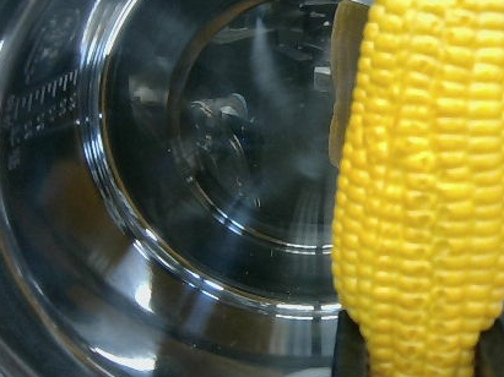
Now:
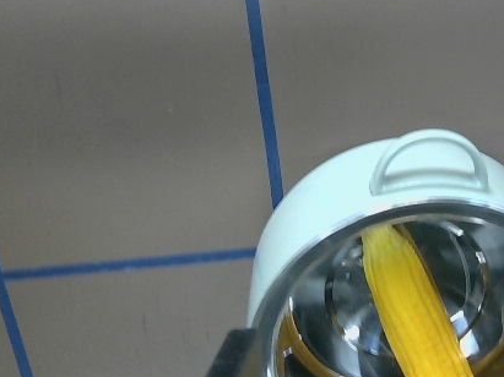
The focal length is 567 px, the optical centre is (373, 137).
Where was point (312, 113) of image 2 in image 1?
out of view
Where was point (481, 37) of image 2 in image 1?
out of view
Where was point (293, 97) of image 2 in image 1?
out of view
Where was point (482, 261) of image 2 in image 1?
hidden
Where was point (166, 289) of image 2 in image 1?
out of view
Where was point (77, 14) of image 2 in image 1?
out of view
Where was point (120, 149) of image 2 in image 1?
out of view
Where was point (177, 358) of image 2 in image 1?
out of view
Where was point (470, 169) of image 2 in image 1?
out of view
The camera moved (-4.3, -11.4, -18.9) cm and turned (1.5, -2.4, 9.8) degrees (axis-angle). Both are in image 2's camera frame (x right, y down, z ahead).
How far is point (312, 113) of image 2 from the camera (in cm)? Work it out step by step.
Same point in image 1: out of view, so can't triangulate
Depth by eye ≈ 45.0 cm
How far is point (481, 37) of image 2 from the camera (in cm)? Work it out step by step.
Same point in image 1: out of view, so can't triangulate
Depth by eye ≈ 44.4 cm
